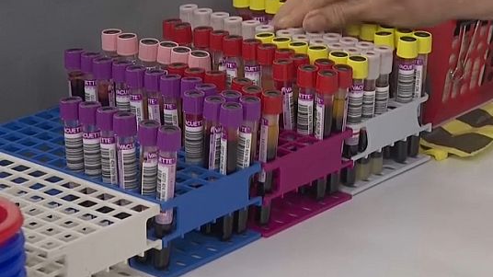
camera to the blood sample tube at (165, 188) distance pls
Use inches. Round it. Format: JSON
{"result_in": 45}
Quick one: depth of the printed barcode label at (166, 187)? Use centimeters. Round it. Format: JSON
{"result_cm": 114}
